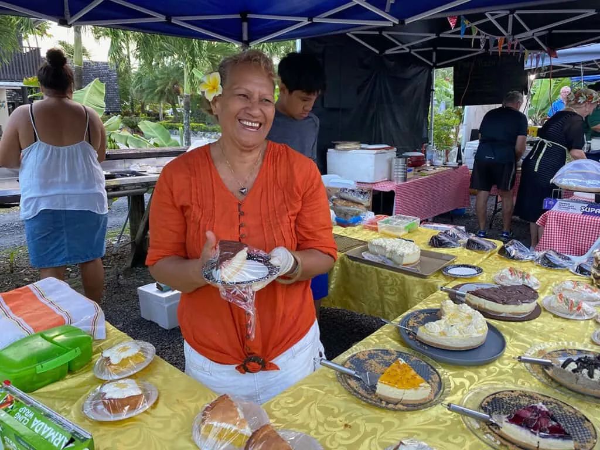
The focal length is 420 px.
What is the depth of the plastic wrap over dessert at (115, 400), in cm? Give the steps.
Opposite edges: (82, 407), (158, 392)
Physical size ≈ 22.8 cm
Size in pixels = √((158 - 82)² + (407 - 392)²) = 77 px
Depth = focal length · physical size / size in pixels = 420 · 22.8 / 77 = 124.4 cm
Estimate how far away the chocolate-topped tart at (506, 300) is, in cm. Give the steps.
Opposite edges: (465, 300), (537, 300)
Physical size ≈ 32.0 cm
Size in pixels = 537 - 465 = 72 px
Depth = focal length · physical size / size in pixels = 420 · 32.0 / 72 = 186.7 cm
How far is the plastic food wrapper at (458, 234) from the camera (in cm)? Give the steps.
Opposite edges: (450, 227), (469, 238)
Physical size ≈ 16.6 cm
Size in pixels = √((469 - 450)² + (238 - 227)²) = 22 px
Depth = focal length · physical size / size in pixels = 420 · 16.6 / 22 = 316.9 cm
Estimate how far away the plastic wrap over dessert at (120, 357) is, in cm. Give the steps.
Opposite edges: (93, 374), (153, 346)
Physical size ≈ 22.9 cm
Size in pixels = √((153 - 93)² + (374 - 346)²) = 66 px
Depth = focal length · physical size / size in pixels = 420 · 22.9 / 66 = 145.7 cm
